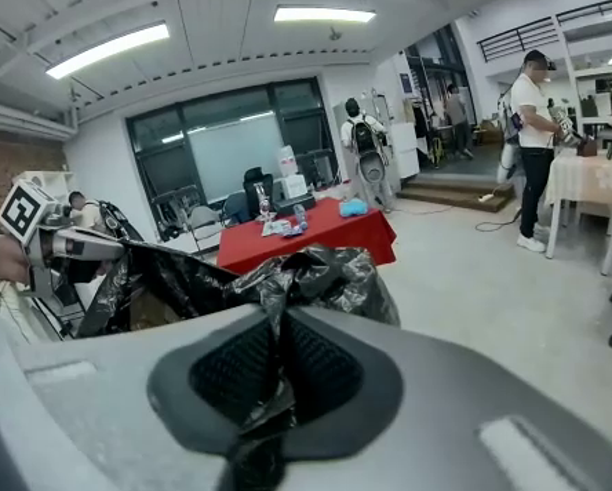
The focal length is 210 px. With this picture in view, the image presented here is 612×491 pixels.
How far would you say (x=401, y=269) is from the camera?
1.816 metres

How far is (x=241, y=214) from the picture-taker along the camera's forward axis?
2.905 m

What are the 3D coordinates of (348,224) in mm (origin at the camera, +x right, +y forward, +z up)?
(195, 964, 96)

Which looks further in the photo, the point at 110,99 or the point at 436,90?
the point at 436,90

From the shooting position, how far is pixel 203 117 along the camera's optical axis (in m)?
2.827

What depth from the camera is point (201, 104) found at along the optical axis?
273.3cm

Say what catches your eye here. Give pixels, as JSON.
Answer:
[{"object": "bag", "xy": [248, 276]}]

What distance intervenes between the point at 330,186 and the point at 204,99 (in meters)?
2.787

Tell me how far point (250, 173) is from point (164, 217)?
184.3cm

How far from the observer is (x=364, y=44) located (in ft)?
8.830

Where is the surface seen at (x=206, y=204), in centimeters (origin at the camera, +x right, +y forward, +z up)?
(-172.7, 329.9, 66.7)

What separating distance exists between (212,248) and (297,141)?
2457 millimetres

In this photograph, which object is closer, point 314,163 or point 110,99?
point 110,99

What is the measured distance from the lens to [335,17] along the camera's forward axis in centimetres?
140.9

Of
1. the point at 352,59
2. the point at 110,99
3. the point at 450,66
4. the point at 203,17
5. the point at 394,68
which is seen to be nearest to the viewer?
the point at 203,17

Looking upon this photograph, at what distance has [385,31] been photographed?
2.268 meters

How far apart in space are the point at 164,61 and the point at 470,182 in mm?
4711

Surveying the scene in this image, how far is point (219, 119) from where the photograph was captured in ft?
9.641
